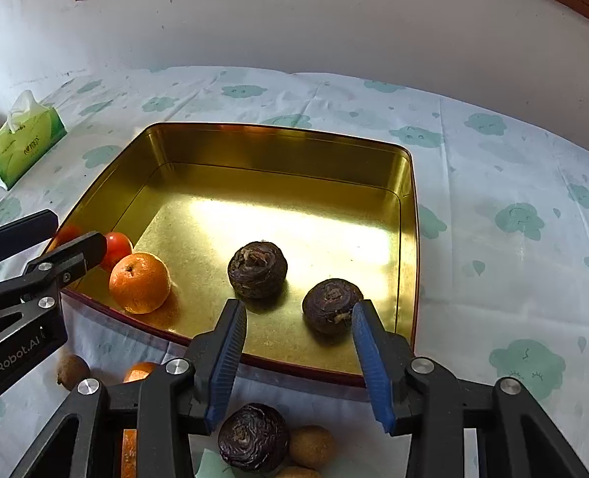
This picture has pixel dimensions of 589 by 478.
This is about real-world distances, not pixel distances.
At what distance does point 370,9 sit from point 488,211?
41.5 centimetres

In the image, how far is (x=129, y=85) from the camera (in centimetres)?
46.1

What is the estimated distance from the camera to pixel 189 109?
0.38 m

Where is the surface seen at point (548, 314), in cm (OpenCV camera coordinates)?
(19.8, 6.1, 17.7)

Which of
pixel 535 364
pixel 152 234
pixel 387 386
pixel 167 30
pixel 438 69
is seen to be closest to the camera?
pixel 387 386

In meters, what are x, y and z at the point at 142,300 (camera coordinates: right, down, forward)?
(-0.095, 0.039, 0.174)

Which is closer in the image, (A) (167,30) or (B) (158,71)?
(B) (158,71)

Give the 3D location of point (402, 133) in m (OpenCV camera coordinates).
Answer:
(0.124, -0.120, 0.324)

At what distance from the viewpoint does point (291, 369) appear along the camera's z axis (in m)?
0.13

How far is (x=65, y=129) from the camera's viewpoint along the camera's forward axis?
1.255 feet

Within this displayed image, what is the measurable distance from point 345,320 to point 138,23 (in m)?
0.82

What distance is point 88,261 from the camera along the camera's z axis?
0.14 meters

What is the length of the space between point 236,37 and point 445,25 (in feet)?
1.36

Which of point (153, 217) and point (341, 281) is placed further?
point (153, 217)

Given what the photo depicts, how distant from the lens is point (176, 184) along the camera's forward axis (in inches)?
10.86

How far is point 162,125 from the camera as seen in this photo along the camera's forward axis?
0.26m

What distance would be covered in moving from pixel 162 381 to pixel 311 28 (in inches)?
23.59

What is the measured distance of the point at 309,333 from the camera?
0.18 meters

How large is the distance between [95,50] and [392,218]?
3.156 ft

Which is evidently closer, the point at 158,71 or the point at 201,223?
the point at 201,223

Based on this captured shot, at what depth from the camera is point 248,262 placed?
0.19 m

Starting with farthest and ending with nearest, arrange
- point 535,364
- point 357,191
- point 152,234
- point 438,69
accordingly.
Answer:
point 438,69 → point 357,191 → point 152,234 → point 535,364

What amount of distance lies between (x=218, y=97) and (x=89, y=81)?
1.362ft
